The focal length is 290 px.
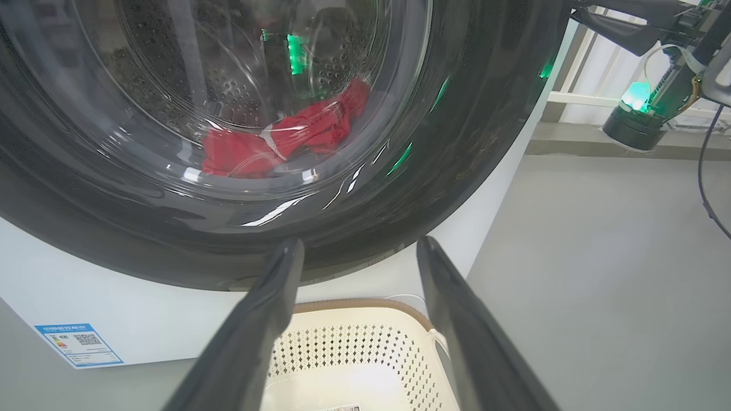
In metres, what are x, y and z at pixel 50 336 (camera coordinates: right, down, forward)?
(-0.415, 0.172, 0.344)

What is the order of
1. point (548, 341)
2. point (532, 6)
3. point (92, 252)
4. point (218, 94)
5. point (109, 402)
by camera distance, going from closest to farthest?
point (532, 6), point (92, 252), point (218, 94), point (109, 402), point (548, 341)

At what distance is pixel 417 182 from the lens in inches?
10.97

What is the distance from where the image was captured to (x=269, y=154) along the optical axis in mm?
333

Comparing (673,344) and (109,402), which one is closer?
(109,402)

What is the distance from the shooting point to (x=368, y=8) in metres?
0.26

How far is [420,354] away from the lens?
15.59 inches

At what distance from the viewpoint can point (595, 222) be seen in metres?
0.90

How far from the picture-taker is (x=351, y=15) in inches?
10.74

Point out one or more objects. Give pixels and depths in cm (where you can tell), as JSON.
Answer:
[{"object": "washing machine", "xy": [94, 300], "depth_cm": 32.3}, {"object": "pale slatted wall", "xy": [581, 66]}]

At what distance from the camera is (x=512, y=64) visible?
0.731 ft

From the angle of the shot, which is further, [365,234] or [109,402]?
[109,402]

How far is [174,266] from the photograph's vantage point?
28.1cm

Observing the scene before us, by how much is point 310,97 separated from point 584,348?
2.161ft

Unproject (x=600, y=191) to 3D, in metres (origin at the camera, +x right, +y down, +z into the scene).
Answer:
(0.864, -0.049, 1.058)

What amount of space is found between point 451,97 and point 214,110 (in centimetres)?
24.5

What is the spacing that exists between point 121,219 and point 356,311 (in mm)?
295

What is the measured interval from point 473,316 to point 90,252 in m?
0.33
